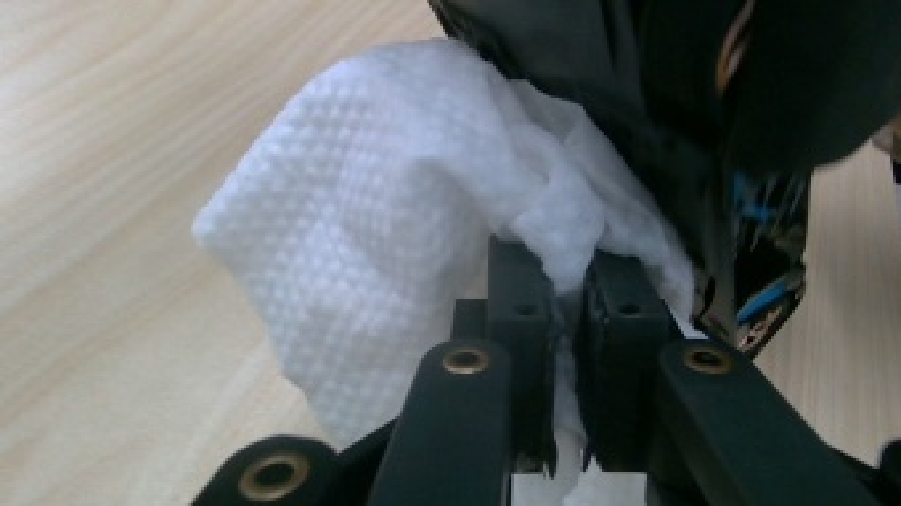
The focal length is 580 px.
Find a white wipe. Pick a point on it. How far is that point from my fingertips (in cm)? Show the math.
Where the fingertips would meet: at (547, 271), depth ≈ 11.4 cm
White wipe: at (417, 157), depth ≈ 8.9 cm
Forward = object depth − fingertip depth = 8.9 − 11.4 = -2.5 cm
Right of the fingertips ≈ -2.2 cm
Down from the fingertips ≈ -1.9 cm
Distance = √(forward² + right² + down²) = √((-2.5)² + (-2.2)² + (-1.9)²) = 3.8 cm
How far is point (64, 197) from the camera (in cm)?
18.1
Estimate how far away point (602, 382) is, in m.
0.075
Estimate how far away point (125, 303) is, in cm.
16.6
